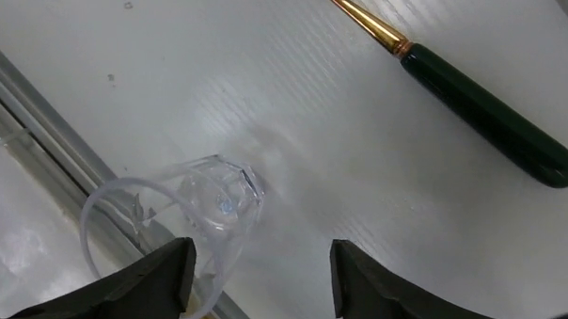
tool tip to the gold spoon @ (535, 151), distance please Looks like 114 mm.
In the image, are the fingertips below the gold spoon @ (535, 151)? Yes.
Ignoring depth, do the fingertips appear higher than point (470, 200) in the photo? No.
